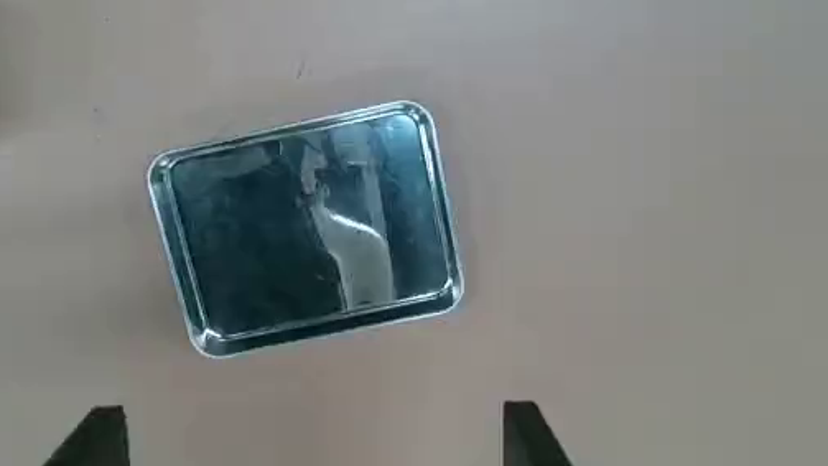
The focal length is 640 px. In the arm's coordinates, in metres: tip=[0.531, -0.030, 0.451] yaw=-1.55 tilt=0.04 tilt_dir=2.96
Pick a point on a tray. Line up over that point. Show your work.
Tray: at (305, 229)
Where the gripper would land: (352, 169)
Error right in the picture ≈ -0.045 m
Error up in the picture ≈ -0.056 m
Picture right, in the arm's axes = (cos(yaw), sin(yaw)) = (cos(-1.55), sin(-1.55)) = (0.021, -1.000)
Picture up, in the arm's axes = (-sin(yaw), cos(yaw)) = (1.000, 0.021)
Move = error right · picture right + error up · picture up = -0.045 · (0.021, -1.000) + (-0.056) · (1.000, 0.021) = (-0.057, 0.044) m
Target = tip + move = (0.531, -0.030) + (-0.057, 0.044) = (0.474, 0.014) m
Length of the move = √((-0.057)² + 0.044²) = 0.072 m
Lined up already (within 0.02 m)? 0.072 ≥ 0.02, so no
